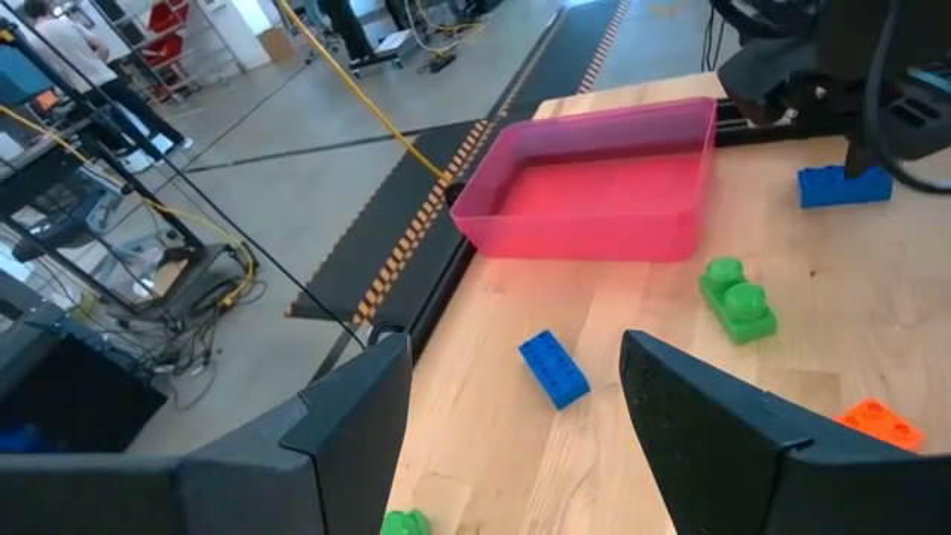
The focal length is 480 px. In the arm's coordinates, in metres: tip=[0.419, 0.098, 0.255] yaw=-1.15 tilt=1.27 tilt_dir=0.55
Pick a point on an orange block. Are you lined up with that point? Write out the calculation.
Orange block: pixel (870, 416)
Where the gripper would land if lowered straight down: below the image
Offset right in the image ≈ 0.143 m
Offset up in the image ≈ 0.092 m
Image right, in the arm's axes = (cos(yaw), sin(yaw)) = (cos(-1.15), sin(-1.15)) = (0.408, -0.913)
Image up, in the arm's axes = (-sin(yaw), cos(yaw)) = (0.913, 0.408)
Move = offset right × image right + offset up × image up = 0.143 × (0.408, -0.913) + 0.092 × (0.913, 0.408) = (0.142, -0.093) m
New position = tip + move = (0.419, 0.098) + (0.142, -0.093) = (0.561, 0.005) m
Length of the move = √(0.142² + (-0.093)²) = 0.170 m
Lined up (within 0.02 m)? 0.170 ≥ 0.02, so no
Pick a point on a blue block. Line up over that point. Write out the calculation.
Blue block: pixel (556, 370)
Where the gripper would land if lowered straight down: below the image
Offset right in the image ≈ -0.037 m
Offset up in the image ≈ 0.181 m
Image right, in the arm's axes = (cos(yaw), sin(yaw)) = (cos(-1.15), sin(-1.15)) = (0.408, -0.913)
Image up, in the arm's axes = (-sin(yaw), cos(yaw)) = (0.913, 0.408)
Move = offset right × image right + offset up × image up = -0.037 × (0.408, -0.913) + 0.181 × (0.913, 0.408) = (0.150, 0.108) m
New position = tip + move = (0.419, 0.098) + (0.150, 0.108) = (0.569, 0.206) m
Length of the move = √(0.150² + 0.108²) = 0.185 m
Lined up to begin with (within 0.02 m)? 0.185 ≥ 0.02, so no
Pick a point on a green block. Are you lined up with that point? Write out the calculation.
Green block: pixel (734, 296)
Where the gripper would land if lowered straight down: below the image
Offset right in the image ≈ 0.106 m
Offset up in the image ≈ 0.191 m
Image right, in the arm's axes = (cos(yaw), sin(yaw)) = (cos(-1.15), sin(-1.15)) = (0.408, -0.913)
Image up, in the arm's axes = (-sin(yaw), cos(yaw)) = (0.913, 0.408)
Move = offset right × image right + offset up × image up = 0.106 × (0.408, -0.913) + 0.191 × (0.913, 0.408) = (0.218, -0.019) m
New position = tip + move = (0.419, 0.098) + (0.218, -0.019) = (0.637, 0.079) m
Length of the move = √(0.218² + (-0.019)²) = 0.219 m
Lined up (within 0.02 m)? 0.219 ≥ 0.02, so no
